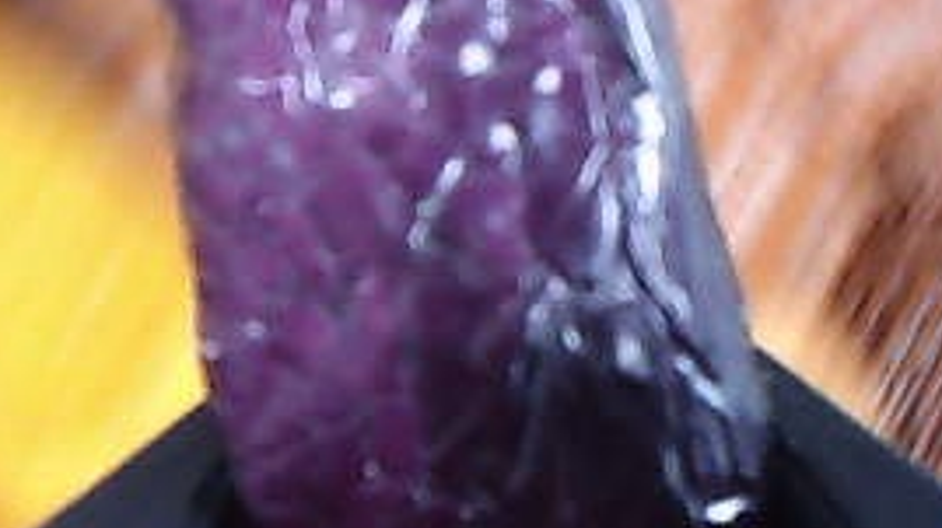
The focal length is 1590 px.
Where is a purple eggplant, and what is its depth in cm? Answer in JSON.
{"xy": [492, 396], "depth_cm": 9.3}
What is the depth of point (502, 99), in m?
0.094
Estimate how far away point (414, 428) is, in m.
0.093
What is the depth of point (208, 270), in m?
0.097
